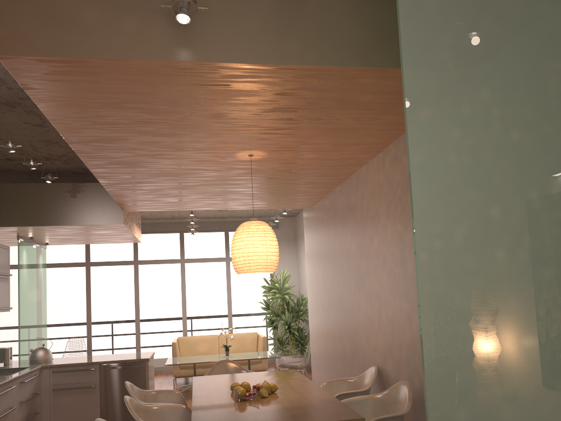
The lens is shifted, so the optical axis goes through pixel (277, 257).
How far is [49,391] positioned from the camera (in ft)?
18.1

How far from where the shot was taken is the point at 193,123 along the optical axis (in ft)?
11.1

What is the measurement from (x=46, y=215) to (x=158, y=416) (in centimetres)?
369

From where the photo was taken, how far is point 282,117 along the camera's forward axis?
132 inches

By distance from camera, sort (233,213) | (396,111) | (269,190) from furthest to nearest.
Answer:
1. (233,213)
2. (269,190)
3. (396,111)

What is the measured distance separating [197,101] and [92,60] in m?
0.72

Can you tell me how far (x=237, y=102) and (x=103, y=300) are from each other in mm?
8550

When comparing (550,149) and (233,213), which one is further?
(233,213)

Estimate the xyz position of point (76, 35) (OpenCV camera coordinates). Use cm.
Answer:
(-100, -111, 242)

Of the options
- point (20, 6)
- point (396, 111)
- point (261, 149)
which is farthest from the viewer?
point (261, 149)

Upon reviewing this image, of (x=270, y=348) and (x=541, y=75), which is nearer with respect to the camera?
(x=541, y=75)

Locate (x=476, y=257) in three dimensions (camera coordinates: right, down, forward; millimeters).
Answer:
(629, 1, 1525)

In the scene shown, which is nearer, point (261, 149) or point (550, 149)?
point (550, 149)

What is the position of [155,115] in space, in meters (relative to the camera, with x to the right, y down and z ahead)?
(-0.81, -0.94, 3.21)

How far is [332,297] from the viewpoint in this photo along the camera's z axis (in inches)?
235

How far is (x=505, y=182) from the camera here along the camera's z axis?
1.56 m

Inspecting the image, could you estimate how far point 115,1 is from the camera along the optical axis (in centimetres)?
246

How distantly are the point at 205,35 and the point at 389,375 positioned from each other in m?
3.14

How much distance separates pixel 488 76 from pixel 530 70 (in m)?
0.16

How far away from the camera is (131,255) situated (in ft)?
35.3

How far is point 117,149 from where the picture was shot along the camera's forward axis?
387 centimetres

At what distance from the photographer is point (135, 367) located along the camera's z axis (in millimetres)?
5693

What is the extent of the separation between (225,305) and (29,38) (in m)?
8.92
